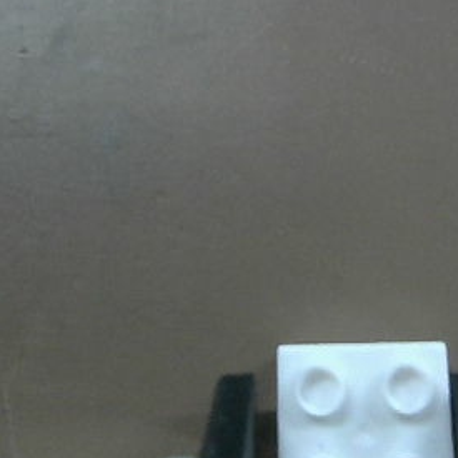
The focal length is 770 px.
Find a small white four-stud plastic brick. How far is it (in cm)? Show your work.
Location: (365, 422)
Edges: (278, 437), (450, 434)
Size in pixels = sqrt((450 - 278)**2 + (437 - 434)**2) = 172 px
Physical size ~ 3.1 cm
Distance = focal length * physical size / size in pixels = 770 * 3.1 / 172 = 13.9 cm
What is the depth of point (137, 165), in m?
0.170
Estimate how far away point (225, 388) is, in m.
0.151
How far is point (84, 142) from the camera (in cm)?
17.2
